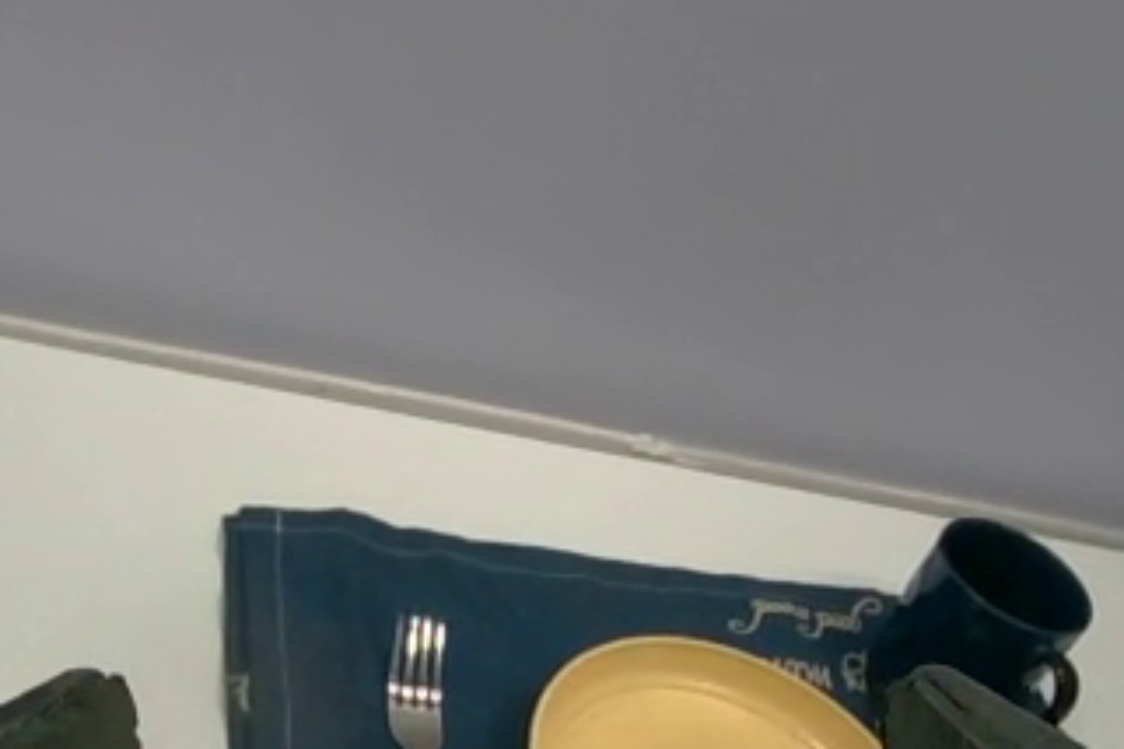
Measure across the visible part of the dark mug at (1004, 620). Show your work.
Actual size: about 10.4 cm
Edges: (888, 618), (1091, 622)
Apparent size = sqrt((1091 - 888)^2 + (622 - 618)^2) = 203 px
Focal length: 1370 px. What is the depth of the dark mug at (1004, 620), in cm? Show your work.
Depth = focal length * actual size / apparent size = 1370 * 10.4 / 203 = 70.2 cm
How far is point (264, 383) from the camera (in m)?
0.77
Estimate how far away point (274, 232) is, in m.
0.74
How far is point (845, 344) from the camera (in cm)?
84.9
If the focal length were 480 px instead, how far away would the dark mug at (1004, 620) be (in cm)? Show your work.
Depth = focal length * actual size / apparent size = 480 * 10.4 / 203 = 24.6 cm
